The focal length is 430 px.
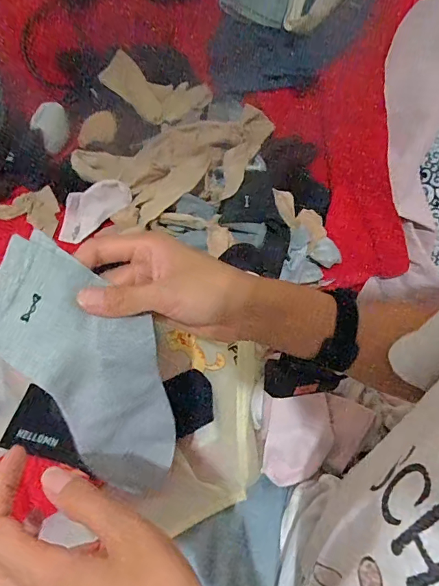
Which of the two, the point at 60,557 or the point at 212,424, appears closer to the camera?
the point at 60,557

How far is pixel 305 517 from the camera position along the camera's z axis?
430 mm

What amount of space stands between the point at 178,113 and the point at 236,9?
189 millimetres

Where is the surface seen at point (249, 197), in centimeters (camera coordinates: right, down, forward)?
(4.5, -14.3, 64.0)

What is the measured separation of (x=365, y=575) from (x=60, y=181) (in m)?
0.770

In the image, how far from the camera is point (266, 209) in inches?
24.64

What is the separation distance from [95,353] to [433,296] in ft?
1.656

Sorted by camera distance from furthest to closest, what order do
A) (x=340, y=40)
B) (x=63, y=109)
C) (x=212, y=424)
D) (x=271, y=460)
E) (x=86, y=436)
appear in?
(x=63, y=109) → (x=340, y=40) → (x=212, y=424) → (x=271, y=460) → (x=86, y=436)

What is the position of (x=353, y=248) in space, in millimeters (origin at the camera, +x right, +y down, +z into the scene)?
(197, -65, 629)

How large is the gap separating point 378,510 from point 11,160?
76.3 centimetres

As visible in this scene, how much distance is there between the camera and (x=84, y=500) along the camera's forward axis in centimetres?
26.2

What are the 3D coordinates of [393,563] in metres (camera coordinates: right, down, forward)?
(0.078, 0.121, 0.192)

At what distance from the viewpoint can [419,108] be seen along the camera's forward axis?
547 mm

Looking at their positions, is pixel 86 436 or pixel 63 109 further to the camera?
pixel 63 109

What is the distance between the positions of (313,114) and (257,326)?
50.3cm

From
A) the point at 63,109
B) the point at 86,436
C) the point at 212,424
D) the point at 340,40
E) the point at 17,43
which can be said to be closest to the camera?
the point at 86,436

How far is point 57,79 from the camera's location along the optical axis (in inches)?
29.78

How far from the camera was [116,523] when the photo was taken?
0.254 metres

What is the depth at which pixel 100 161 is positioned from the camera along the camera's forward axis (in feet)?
2.327

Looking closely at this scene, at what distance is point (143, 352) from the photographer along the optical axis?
1.098ft

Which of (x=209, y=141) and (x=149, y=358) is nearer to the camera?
(x=149, y=358)

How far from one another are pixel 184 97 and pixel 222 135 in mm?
168

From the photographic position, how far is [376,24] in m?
0.609
